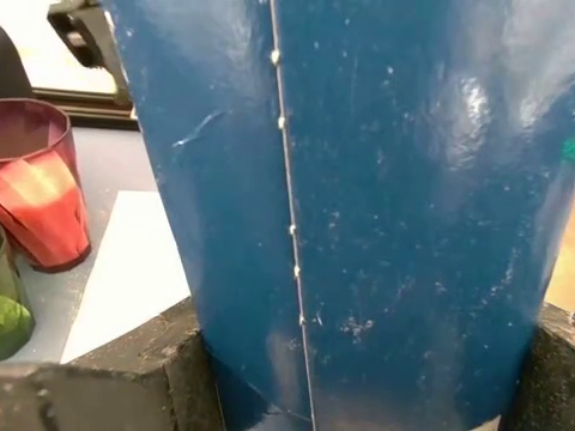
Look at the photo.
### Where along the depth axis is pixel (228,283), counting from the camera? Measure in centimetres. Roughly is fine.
Approximately 6 centimetres

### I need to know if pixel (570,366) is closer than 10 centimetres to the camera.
Yes

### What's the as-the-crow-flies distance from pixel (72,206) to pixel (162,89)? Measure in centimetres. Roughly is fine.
Approximately 37 centimetres

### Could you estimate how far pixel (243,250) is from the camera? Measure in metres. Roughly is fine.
Approximately 0.06 metres

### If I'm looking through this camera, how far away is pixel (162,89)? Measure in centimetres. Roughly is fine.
Approximately 5 centimetres

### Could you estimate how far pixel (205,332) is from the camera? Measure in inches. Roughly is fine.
Approximately 3 inches

